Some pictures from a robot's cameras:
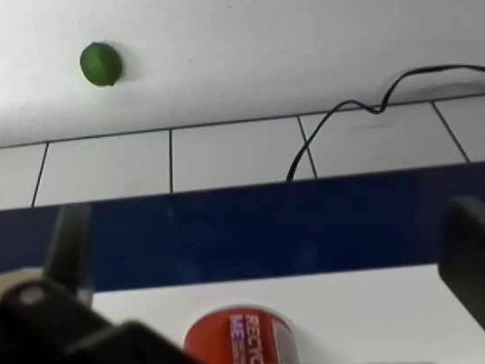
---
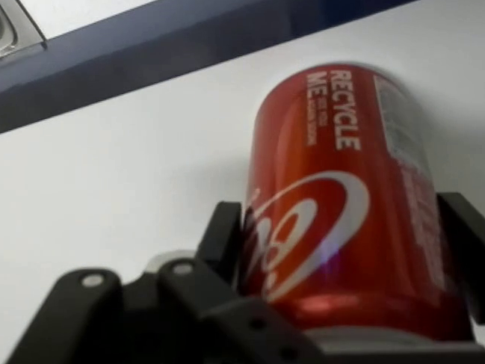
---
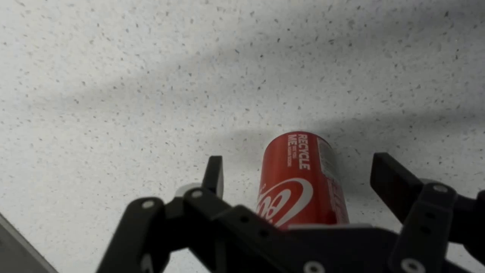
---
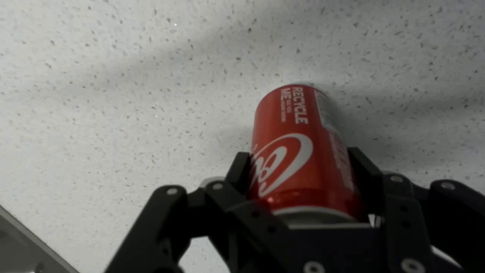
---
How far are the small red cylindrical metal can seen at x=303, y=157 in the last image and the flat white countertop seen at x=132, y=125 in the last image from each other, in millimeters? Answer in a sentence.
distance from the small red cylindrical metal can seen at x=303, y=157 in the last image to the flat white countertop seen at x=132, y=125 in the last image is roughly 155 millimeters
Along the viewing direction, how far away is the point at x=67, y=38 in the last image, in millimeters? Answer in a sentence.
The camera sees the point at x=67, y=38 in the last image at a depth of 190 millimeters.
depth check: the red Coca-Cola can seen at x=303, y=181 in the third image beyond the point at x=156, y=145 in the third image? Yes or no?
no
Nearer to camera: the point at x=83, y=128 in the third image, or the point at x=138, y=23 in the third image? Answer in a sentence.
Of the point at x=138, y=23 in the third image and the point at x=83, y=128 in the third image, the one nearer the lens is the point at x=138, y=23 in the third image.
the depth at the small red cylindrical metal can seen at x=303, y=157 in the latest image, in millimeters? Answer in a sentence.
The depth at the small red cylindrical metal can seen at x=303, y=157 in the latest image is 132 millimeters.
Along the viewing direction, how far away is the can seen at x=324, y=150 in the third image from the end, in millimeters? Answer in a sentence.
Measured from the camera, the can seen at x=324, y=150 in the third image from the end is 149 millimeters away.
